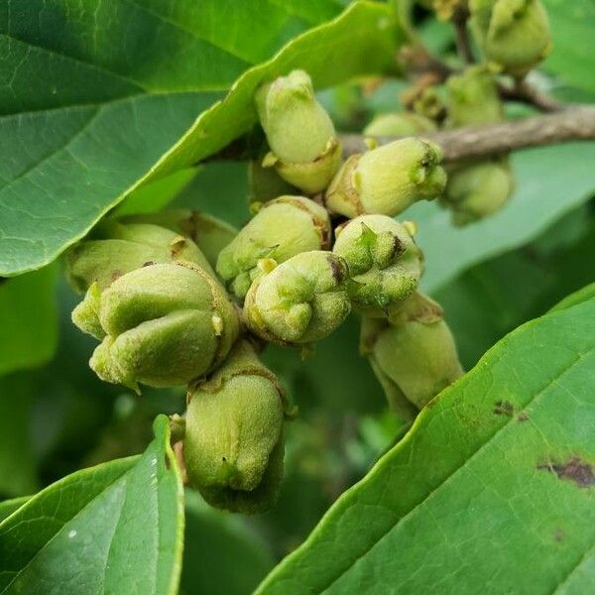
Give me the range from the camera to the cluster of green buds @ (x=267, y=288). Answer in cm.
11.9 centimetres.
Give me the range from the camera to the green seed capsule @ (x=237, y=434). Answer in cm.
12.0 centimetres.
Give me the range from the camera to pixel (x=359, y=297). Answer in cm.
12.2 centimetres.
